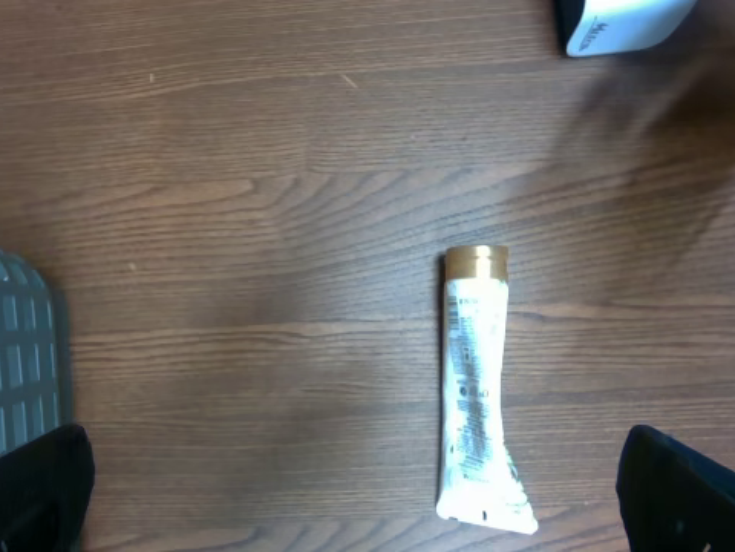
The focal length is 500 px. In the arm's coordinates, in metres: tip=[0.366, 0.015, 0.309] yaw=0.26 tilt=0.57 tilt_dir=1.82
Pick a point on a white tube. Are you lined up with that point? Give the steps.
White tube: at (480, 497)
Spot straight below the gripper: (343, 362)
Gap right in the image ≈ 0.101 m
Gap up in the image ≈ -0.095 m
Image right, in the arm's axes = (cos(yaw), sin(yaw)) = (cos(0.26), sin(0.26)) = (0.966, 0.257)
Image up, in the arm's axes = (-sin(yaw), cos(yaw)) = (-0.257, 0.966)
Move = gap right × image right + gap up × image up = 0.101 × (0.966, 0.257) + (-0.095) × (-0.257, 0.966) = (0.122, -0.066) m
New position = tip + move = (0.366, 0.015) + (0.122, -0.066) = (0.488, -0.051) m
Distance to move = √(0.122² + (-0.066)²) = 0.139 m
Lined up (within 0.02 m)? 0.139 ≥ 0.02, so no
